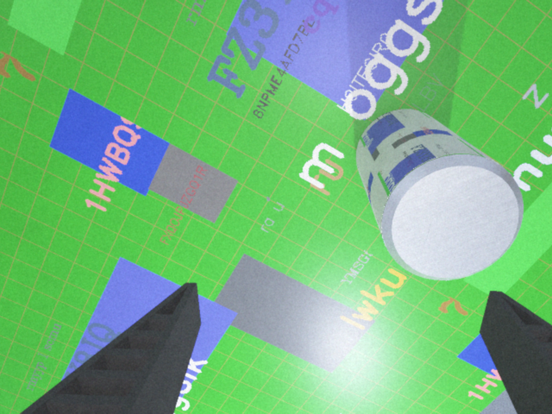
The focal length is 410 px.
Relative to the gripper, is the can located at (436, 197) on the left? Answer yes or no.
no
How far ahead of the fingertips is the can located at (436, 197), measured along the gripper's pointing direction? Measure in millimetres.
approx. 84 millimetres
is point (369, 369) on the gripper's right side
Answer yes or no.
yes
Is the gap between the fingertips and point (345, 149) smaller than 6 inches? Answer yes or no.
no
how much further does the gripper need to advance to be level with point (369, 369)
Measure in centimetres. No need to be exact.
approx. 20 centimetres
